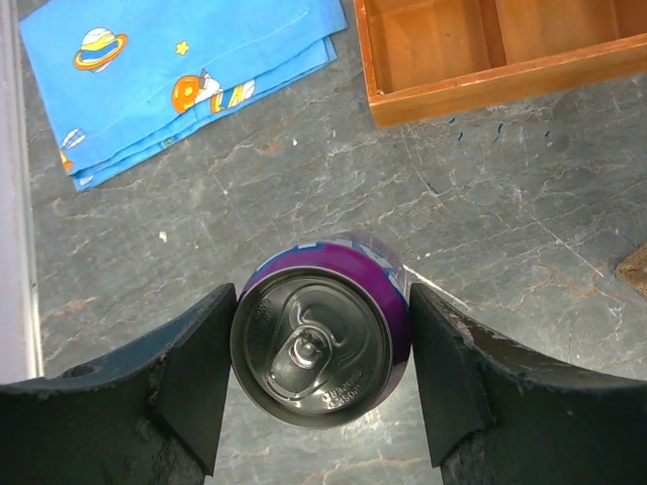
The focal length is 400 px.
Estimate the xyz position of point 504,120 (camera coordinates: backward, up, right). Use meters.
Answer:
(-0.282, 0.087, 0.126)

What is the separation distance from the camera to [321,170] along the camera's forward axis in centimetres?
31.5

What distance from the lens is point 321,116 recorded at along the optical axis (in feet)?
1.036

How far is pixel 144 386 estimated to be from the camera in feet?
0.235

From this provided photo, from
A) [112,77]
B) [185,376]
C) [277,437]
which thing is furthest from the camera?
[112,77]

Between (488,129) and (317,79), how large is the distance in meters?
0.138

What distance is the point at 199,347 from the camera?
10.1cm

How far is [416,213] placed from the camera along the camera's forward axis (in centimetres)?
29.6

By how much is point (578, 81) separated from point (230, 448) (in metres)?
0.382

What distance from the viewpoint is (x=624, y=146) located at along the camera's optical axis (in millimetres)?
264

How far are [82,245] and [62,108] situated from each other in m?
0.129

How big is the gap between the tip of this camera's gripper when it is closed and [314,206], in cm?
17.3

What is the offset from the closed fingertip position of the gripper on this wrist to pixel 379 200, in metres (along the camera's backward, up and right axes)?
(-0.154, 0.051, 0.041)

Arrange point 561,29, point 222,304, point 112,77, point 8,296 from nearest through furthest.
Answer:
point 222,304 → point 561,29 → point 112,77 → point 8,296

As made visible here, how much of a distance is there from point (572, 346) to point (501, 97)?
178mm

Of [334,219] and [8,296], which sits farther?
[8,296]

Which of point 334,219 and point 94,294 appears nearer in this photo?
point 334,219

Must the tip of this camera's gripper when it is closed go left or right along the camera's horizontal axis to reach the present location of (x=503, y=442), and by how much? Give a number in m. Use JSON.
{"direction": "right", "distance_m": 0.033}

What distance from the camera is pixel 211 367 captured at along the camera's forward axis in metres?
0.111

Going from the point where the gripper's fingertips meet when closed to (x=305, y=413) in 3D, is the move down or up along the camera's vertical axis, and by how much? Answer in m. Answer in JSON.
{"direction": "down", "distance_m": 0.036}

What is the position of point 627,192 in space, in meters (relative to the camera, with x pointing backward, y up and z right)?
(-0.262, 0.033, 0.200)

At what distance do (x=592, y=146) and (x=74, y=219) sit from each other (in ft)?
1.444

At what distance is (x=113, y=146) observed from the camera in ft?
1.157

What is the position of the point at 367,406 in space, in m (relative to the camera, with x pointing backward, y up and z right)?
(-0.123, -0.052, 0.012)

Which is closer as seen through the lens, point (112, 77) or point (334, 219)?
point (334, 219)

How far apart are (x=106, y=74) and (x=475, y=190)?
338 mm

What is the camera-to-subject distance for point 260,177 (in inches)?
12.90
